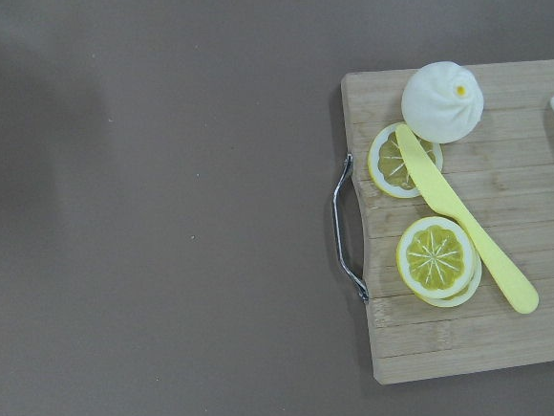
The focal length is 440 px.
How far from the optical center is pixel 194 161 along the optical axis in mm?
346

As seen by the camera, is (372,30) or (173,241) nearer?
(173,241)

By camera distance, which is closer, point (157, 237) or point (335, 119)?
point (157, 237)

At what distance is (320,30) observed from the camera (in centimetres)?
36.5

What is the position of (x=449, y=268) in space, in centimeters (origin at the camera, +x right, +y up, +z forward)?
(12.5, -4.4, 32.5)

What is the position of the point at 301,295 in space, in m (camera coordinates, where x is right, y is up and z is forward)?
(0.019, -0.068, 0.345)

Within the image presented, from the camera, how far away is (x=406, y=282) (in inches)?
12.59

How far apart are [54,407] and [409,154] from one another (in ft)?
1.06

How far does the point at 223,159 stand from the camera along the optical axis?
348 mm

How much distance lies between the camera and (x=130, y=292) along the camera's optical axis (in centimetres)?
33.3

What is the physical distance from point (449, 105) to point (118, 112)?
244 mm

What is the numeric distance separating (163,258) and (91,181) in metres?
0.08

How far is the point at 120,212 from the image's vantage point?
33.7 centimetres

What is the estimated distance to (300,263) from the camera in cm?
34.7

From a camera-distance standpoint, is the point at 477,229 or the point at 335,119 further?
the point at 335,119

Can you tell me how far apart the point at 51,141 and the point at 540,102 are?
1.267 ft

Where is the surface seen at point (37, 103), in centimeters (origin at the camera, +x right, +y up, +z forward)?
(-18.3, 8.0, 33.7)

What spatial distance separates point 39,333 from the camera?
12.74 inches

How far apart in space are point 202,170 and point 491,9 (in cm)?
28.0

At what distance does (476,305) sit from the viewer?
34.2cm

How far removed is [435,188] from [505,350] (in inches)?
5.36
